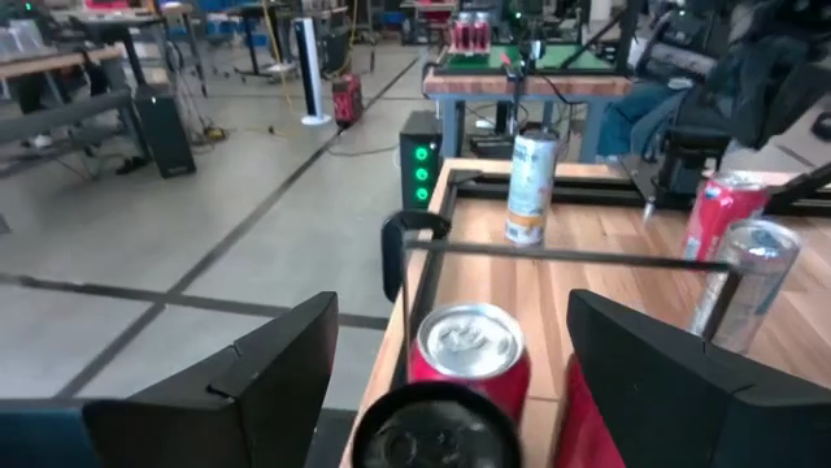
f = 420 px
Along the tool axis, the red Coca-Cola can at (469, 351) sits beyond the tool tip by 8 centimeters.
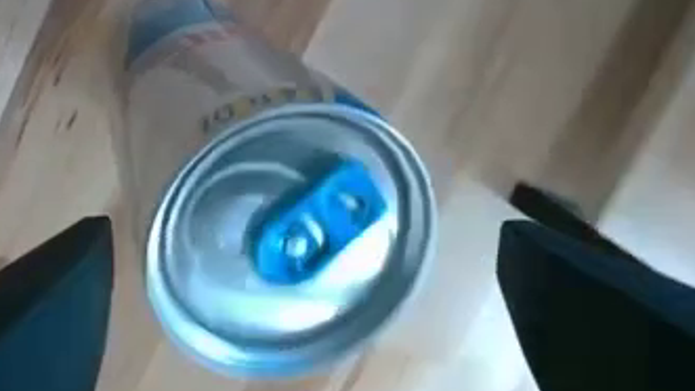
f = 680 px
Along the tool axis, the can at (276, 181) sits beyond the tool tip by 2 centimeters.
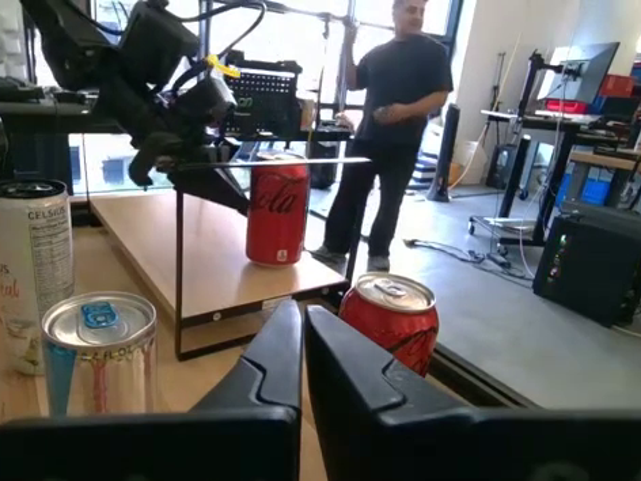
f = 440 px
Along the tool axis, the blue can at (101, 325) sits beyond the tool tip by 8 centimeters.
